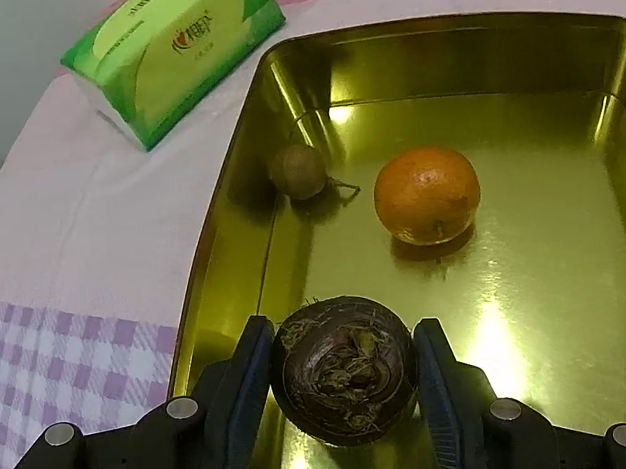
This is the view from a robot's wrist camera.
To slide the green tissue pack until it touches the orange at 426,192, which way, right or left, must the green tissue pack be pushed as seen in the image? right
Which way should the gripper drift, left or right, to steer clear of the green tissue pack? right
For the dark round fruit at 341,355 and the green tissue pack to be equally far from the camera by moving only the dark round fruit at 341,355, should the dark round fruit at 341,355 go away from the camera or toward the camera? away from the camera
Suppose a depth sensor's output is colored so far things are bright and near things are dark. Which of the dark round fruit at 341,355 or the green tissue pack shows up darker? the dark round fruit
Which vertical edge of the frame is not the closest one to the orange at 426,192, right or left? left
